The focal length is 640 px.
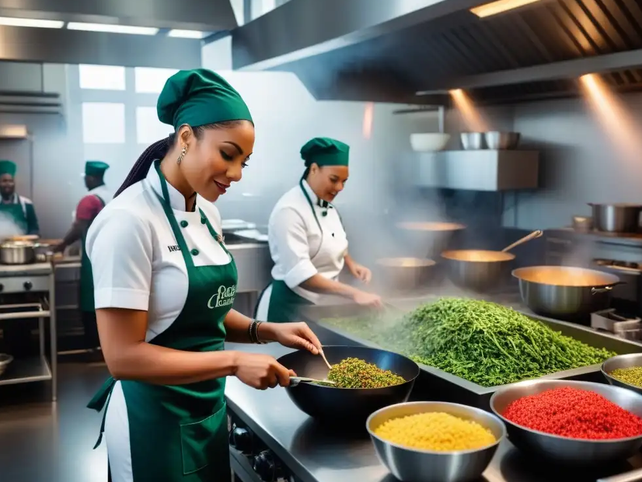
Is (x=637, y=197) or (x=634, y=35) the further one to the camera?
(x=637, y=197)

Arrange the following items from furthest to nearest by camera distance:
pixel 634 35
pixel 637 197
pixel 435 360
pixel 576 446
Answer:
pixel 637 197 → pixel 634 35 → pixel 435 360 → pixel 576 446

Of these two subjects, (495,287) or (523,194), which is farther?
(523,194)

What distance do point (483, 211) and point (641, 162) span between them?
114cm

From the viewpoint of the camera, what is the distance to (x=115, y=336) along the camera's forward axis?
128 centimetres

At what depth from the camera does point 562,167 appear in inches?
169

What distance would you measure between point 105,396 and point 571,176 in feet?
11.6

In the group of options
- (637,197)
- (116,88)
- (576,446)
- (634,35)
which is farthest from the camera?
(116,88)

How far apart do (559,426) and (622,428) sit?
0.37ft

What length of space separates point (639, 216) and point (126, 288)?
10.7 feet

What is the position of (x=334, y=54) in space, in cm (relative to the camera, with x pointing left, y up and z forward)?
(-7, 101, 347)

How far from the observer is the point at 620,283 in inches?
92.3

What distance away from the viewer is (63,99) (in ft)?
18.9

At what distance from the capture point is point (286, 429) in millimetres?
1464

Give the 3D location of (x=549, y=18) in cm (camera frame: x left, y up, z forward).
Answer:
(-91, 89, 255)

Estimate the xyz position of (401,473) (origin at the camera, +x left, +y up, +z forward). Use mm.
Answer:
(-142, -410, 1128)

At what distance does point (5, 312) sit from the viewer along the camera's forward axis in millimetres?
4504

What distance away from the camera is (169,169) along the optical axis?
4.78ft

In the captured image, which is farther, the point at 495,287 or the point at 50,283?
the point at 50,283

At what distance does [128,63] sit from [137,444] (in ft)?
8.76

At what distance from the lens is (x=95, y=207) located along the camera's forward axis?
16.7 feet

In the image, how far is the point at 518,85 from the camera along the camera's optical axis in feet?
12.4

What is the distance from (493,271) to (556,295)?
44 cm
